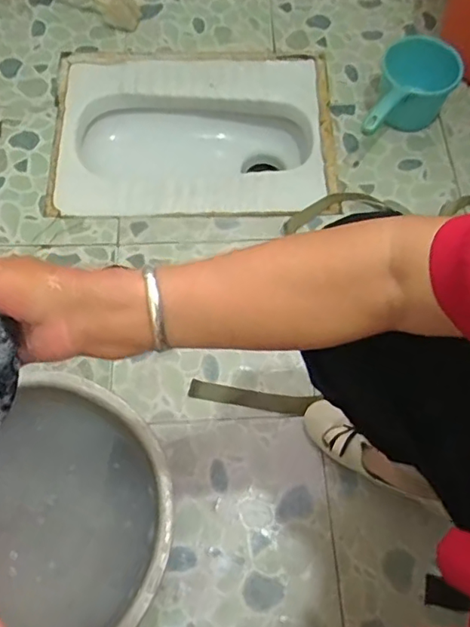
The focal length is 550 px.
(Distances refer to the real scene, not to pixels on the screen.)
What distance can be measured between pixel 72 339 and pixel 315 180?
2.450 ft

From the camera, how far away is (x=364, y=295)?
1.132 feet

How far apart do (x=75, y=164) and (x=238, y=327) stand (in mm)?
753

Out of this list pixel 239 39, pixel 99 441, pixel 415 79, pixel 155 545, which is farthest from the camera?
pixel 239 39

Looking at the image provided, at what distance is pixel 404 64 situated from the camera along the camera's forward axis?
3.207 ft

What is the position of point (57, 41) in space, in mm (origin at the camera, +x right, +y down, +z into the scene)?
(-363, -559, 1107)

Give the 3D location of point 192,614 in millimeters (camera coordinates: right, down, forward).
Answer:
(-53, 376, 704)

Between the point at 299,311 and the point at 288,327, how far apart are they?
0.01 meters

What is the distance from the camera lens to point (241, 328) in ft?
1.17

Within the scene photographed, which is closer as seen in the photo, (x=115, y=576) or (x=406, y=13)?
(x=115, y=576)

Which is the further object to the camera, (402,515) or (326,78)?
(326,78)

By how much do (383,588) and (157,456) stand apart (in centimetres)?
33.8

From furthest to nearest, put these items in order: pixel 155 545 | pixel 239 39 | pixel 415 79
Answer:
pixel 239 39 → pixel 415 79 → pixel 155 545

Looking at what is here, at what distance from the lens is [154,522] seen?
0.68 m

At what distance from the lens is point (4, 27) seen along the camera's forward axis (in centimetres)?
110.5

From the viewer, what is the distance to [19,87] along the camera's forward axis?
3.443ft

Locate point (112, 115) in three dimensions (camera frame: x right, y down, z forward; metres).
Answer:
(-0.240, -0.389, 1.066)

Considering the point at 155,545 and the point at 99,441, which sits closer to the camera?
the point at 155,545

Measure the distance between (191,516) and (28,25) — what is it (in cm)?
100.9

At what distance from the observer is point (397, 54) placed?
0.97 meters

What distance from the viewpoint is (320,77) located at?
1.09 m

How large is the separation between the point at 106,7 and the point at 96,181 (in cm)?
39.8

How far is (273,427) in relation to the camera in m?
0.80
